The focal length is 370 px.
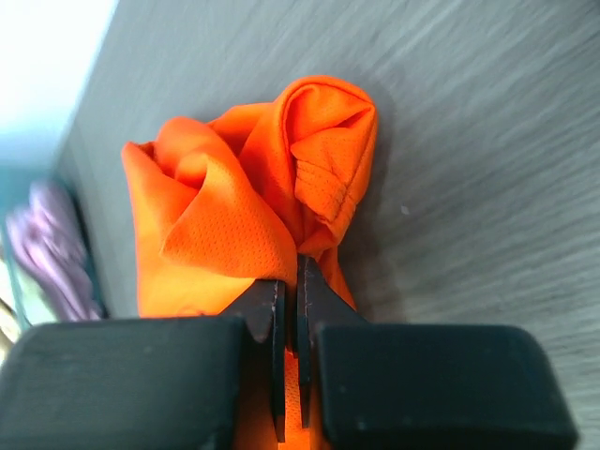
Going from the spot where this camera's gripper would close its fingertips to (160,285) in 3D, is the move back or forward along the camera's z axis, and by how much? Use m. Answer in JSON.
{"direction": "forward", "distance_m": 0.035}

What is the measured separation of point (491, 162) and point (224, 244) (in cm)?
9.2

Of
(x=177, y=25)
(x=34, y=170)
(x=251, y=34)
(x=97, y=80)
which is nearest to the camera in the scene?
(x=251, y=34)

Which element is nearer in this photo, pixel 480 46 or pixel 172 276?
pixel 480 46

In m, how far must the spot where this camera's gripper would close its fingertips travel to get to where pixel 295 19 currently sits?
0.117

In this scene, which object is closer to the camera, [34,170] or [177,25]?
[177,25]

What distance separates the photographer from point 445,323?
13.8 centimetres

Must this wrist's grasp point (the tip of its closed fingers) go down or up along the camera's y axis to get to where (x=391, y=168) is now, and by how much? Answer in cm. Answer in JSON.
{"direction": "up", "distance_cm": 4.1}

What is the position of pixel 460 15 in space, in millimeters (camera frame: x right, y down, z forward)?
(54, -71, 124)

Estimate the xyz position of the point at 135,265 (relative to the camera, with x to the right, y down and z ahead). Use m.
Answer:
(-0.145, 0.036, 0.319)

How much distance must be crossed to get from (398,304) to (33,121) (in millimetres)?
425

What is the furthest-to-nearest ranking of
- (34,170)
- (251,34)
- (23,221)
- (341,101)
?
(34,170)
(23,221)
(251,34)
(341,101)

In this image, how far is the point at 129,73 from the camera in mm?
290

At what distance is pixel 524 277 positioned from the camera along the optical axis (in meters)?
0.119

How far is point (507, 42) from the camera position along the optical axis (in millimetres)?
116

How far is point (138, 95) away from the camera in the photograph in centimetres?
28.5

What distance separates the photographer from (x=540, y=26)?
0.360ft

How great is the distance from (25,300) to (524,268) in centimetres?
41.5

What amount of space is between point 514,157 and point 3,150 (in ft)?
1.633

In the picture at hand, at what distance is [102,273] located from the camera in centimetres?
37.5

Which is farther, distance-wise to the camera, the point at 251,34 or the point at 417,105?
the point at 251,34

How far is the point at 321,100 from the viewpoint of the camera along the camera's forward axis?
13.6 cm

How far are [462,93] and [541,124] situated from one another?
2.7 cm

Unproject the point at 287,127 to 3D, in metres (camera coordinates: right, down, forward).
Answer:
(-0.005, -0.037, 0.139)

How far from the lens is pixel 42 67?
0.331m

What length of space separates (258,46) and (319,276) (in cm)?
13.5

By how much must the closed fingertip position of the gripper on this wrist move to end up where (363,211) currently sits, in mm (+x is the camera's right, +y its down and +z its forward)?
(29, -24, 9)
